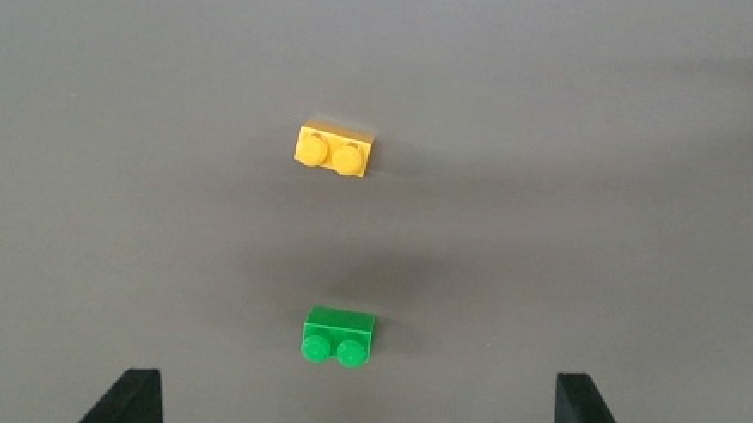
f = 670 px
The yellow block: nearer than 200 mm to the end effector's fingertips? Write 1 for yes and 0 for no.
0
